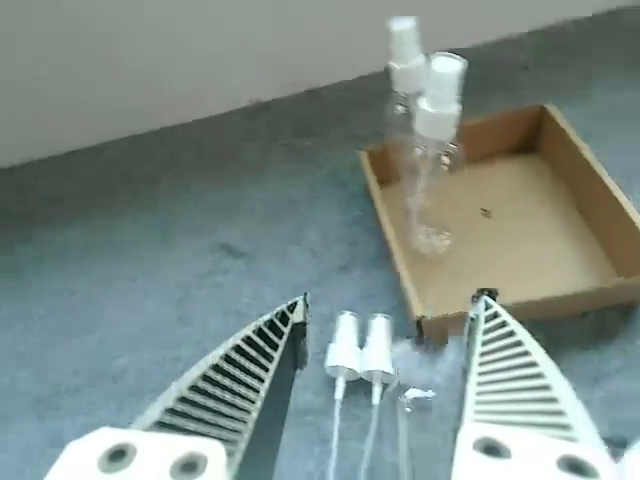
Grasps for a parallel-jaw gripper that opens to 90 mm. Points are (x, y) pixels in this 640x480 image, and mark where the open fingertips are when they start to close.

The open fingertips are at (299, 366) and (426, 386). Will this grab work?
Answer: Yes

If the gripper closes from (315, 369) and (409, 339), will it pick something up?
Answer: No

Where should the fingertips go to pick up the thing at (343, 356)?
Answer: [[347, 297], [354, 426]]

